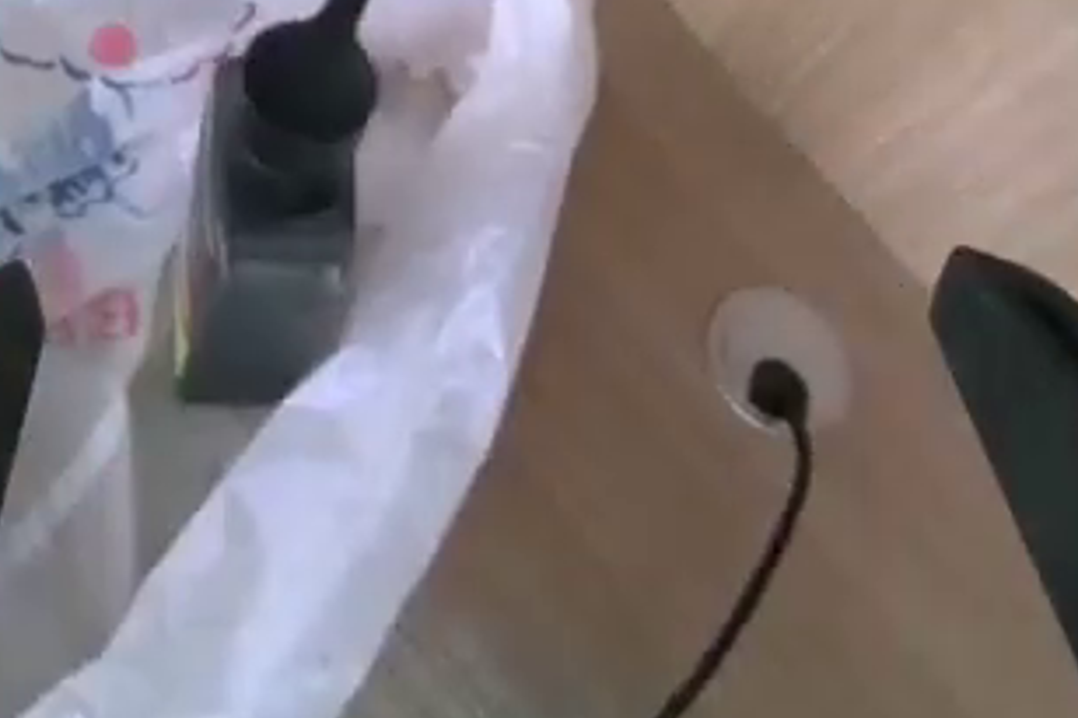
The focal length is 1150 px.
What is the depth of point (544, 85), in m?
0.312
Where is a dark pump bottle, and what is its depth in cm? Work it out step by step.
Location: (299, 89)
Opposite edges: (201, 181), (354, 202)
Apparent size = sqrt((354 - 201)**2 + (202 - 181)**2) = 154 px
True size ~ 3.7 cm
Distance from the camera = focal length * true size / apparent size = 1150 * 3.7 / 154 = 27.6 cm
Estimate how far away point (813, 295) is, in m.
0.441
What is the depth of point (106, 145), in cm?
37.0
